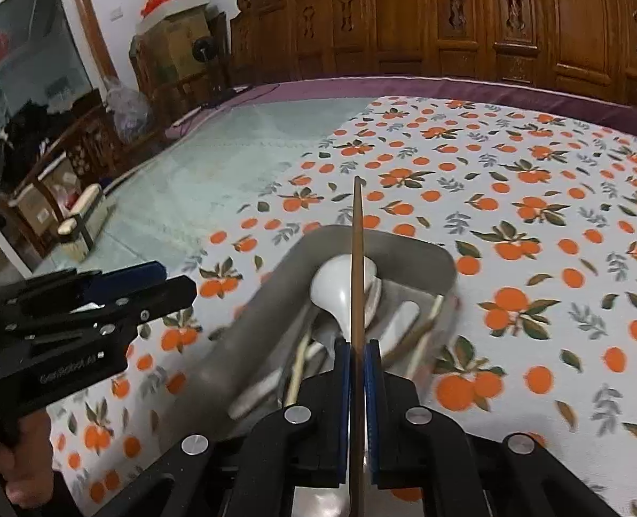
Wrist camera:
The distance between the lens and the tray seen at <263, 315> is 235 mm.
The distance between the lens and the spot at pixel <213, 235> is 397 mm.
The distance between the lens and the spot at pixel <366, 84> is 1118 mm.
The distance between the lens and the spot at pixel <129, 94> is 1502 mm.
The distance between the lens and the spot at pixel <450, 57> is 988 mm.
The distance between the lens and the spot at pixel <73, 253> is 474 mm.
